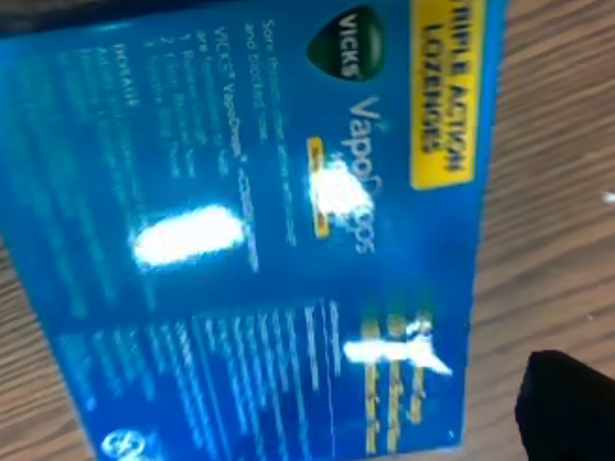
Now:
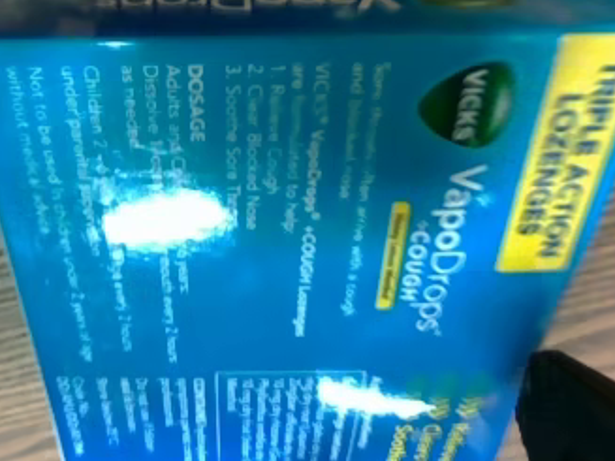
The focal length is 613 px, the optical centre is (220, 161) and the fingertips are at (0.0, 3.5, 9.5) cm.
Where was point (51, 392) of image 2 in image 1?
[57, 352]
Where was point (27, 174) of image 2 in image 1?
[1, 154]
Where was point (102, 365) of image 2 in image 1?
[94, 321]
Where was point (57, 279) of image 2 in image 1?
[41, 245]
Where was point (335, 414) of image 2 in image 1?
[306, 343]
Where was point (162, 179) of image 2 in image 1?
[111, 144]
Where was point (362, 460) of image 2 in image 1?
[341, 386]
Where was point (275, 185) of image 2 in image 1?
[204, 136]
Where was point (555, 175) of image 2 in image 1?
[439, 97]
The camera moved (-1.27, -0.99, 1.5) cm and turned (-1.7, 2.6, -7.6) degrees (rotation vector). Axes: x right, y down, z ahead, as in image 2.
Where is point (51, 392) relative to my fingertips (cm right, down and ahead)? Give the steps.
Match in image 1: (57, 352)
Lens distortion: small
Corrected for the turn = (57, 352) rotated by (1.7, -2.6, 7.6) degrees = (5, 310)
Shift in y = 310 - 392 = -82 px
Pixels from centre = 310 - 161 = 149 px
Depth = (focal length * move down - pixels from centre * move ahead) / shift = (613 * (-0.99) - 149 * 1.5) / (-82) = (-606.87 - 223.5) / (-82) = -830.37 / (-82) = 10.1 cm
Right of the camera = (x - centre x) * depth / focal length = (51 - 220) * 10.1 / 613 = -2.8 cm
Down from the camera = (y - centre y) * depth / focal length = (392 - 161) * 10.1 / 613 = 3.8 cm
Offset = (right, down, depth) - fingertips = (-2.8, 3.8, 10.1) - (0.0, 3.5, 9.5) = (-2.8, 0.3, 0.6) cm
Between the fingers? maybe
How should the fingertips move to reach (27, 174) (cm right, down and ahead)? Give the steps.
Match in image 1: (1, 154)
Lens distortion: small
Corrected for the turn = (1, 154) rotated by (1.7, -2.6, 7.6) degrees = (-27, 104)
Shift in y = 104 - 174 = -70 px
Pixels from centre = 104 - 161 = -57 px
Depth = (focal length * move down - pixels from centre * move ahead) / shift = (613 * (-0.99) - (-57) * 1.5) / (-70) = (-606.87 - (-85.5)) / (-70) = -521.37 / (-70) = 7.4 cm
Right of the camera = (x - centre x) * depth / focal length = (27 - 220) * 7.4 / 613 = -2.3 cm
Down from the camera = (y - centre y) * depth / focal length = (174 - 161) * 7.4 / 613 = 0.2 cm
Offset = (right, down, depth) - fingertips = (-2.3, 0.2, 7.4) - (0.0, 3.5, 9.5) = (-2.3, -3.3, -2.1) cm
Between the fingers? no
